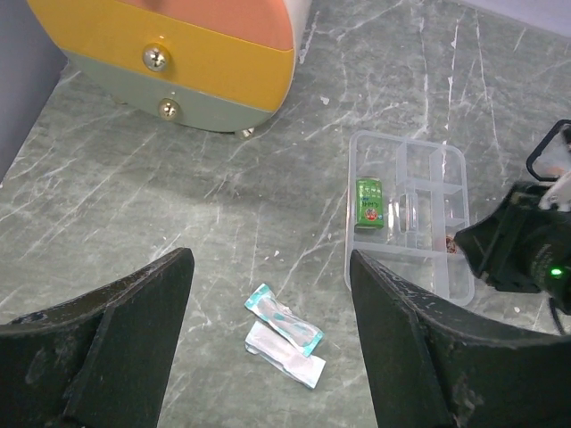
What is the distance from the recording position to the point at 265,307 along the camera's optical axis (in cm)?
37.8

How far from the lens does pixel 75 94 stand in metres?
0.419

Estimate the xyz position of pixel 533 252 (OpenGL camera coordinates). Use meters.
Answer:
(0.204, -0.030, -0.283)

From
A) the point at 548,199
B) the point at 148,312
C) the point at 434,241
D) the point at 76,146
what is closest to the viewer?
the point at 148,312

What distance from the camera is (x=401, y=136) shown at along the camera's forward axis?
0.479 metres

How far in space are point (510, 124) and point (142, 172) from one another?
1.721ft

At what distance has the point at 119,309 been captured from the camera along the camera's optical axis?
8.4 centimetres

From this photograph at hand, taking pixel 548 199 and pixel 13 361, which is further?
pixel 548 199

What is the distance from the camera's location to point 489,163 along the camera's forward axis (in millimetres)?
490

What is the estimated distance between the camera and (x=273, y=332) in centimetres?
37.3

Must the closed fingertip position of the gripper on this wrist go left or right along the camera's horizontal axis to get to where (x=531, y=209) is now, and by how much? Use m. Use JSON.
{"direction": "right", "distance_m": 0.200}

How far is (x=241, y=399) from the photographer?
0.353 m

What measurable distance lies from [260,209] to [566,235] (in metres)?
0.289

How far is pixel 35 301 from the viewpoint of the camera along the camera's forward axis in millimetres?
348

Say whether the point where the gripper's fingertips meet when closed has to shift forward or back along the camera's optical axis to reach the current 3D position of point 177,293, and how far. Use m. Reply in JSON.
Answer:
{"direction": "back", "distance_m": 0.021}

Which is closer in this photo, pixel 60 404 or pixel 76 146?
pixel 60 404

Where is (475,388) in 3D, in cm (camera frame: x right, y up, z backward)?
(3.1, -2.8, -5.7)

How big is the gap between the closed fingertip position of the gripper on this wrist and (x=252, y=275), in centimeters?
24.9

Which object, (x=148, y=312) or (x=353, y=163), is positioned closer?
(x=148, y=312)

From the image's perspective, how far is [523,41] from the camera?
57.6cm

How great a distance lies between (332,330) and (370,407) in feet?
0.289

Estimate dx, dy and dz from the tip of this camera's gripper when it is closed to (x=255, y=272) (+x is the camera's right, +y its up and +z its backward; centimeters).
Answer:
(-3.4, -4.4, -24.3)

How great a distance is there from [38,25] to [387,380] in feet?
1.703

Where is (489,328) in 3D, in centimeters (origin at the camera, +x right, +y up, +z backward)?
(4.2, -2.3, -7.1)

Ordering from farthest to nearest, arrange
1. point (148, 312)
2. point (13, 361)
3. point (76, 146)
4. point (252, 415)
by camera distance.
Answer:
point (76, 146)
point (252, 415)
point (148, 312)
point (13, 361)

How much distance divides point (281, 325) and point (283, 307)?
0.062ft

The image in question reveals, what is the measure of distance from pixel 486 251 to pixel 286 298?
209mm
